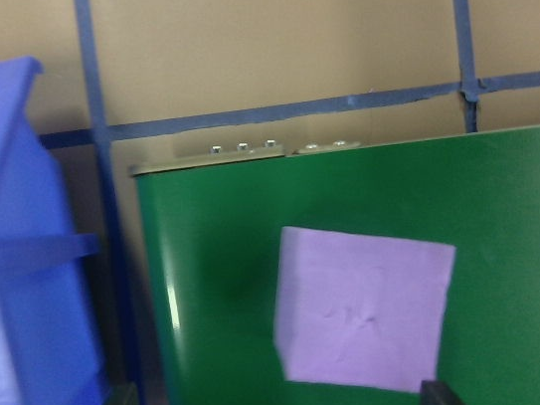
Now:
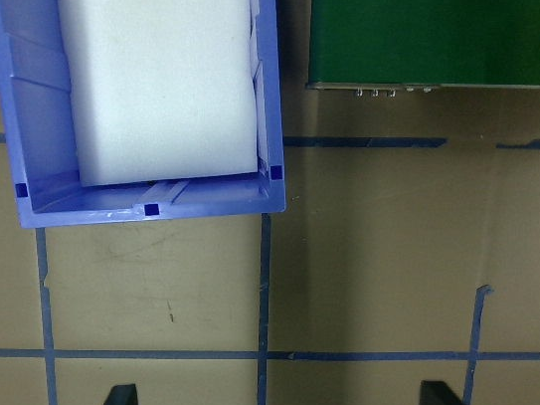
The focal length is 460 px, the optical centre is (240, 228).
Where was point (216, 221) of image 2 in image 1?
out of view
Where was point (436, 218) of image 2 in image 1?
out of view
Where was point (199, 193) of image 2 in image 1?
out of view
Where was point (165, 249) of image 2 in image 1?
out of view
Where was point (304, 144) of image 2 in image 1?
out of view
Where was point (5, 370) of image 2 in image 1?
out of view
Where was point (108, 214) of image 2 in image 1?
out of view
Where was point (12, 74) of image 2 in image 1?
out of view
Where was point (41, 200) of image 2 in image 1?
out of view
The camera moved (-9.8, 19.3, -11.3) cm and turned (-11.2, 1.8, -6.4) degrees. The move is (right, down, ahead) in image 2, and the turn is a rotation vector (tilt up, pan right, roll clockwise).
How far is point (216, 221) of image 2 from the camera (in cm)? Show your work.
In image 1: out of view, so can't triangulate
Depth ≈ 48.7 cm
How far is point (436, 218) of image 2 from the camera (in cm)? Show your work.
In image 1: out of view, so can't triangulate
Depth ≈ 48.5 cm
